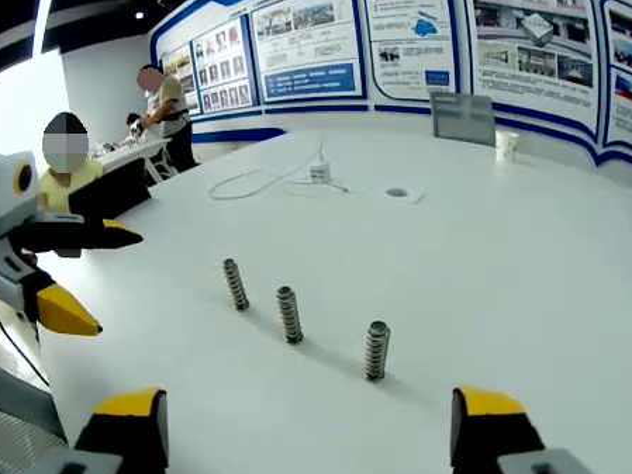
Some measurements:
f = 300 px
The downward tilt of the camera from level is 29 deg.
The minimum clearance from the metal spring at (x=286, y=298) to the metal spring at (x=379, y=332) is 67 mm.
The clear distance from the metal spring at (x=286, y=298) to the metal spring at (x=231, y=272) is 66 mm.
